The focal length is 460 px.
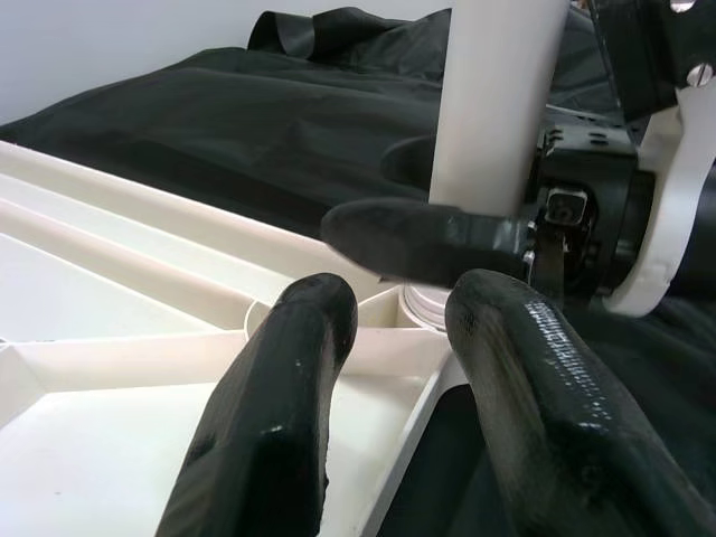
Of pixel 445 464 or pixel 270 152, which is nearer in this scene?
pixel 445 464

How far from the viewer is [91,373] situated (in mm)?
198

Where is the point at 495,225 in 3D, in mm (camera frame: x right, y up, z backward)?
(39, 12, -135)

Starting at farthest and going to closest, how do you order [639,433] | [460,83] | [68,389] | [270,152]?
[270,152] → [68,389] → [460,83] → [639,433]

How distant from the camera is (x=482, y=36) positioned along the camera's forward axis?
14.4cm

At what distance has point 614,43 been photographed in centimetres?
12.1

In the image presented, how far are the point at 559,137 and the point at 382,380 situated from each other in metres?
0.12

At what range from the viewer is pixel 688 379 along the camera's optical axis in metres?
0.21

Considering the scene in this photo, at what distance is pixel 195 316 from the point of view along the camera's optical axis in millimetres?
228

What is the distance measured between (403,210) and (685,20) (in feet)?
0.27

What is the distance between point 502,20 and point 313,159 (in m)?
0.23

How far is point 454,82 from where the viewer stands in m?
0.15

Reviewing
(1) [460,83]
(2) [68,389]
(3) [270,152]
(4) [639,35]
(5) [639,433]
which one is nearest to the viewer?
(5) [639,433]

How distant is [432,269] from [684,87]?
0.08m

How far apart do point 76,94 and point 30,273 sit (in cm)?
34.8

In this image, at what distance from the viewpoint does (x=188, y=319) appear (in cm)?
22.7

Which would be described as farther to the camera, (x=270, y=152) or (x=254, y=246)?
(x=270, y=152)

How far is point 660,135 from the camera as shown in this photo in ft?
0.42

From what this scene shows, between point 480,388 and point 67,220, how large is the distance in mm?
282

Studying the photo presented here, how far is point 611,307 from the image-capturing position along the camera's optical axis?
15.2 cm

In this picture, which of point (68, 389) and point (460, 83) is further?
point (68, 389)

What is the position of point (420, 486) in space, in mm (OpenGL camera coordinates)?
(22, -83, -173)

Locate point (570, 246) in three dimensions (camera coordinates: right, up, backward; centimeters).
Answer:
(6.8, 0.7, -14.9)
